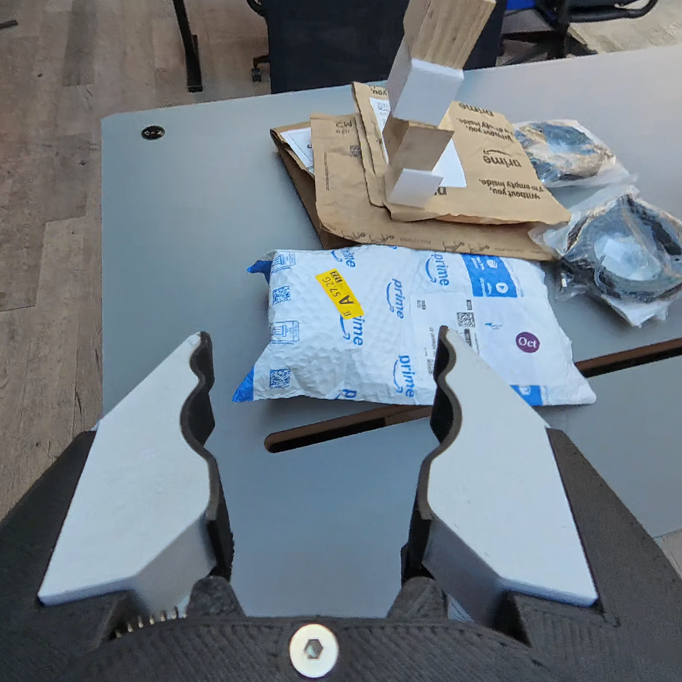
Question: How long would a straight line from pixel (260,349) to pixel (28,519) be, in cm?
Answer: around 38.1 centimeters

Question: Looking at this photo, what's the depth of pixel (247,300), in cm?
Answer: around 47.9 centimeters

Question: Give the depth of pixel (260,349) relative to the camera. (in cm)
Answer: around 44.5 centimeters

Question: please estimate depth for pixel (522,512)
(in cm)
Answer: around 7.1 centimeters

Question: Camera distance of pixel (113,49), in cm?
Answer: around 247.8 centimeters

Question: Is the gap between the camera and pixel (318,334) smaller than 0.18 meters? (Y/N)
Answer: N

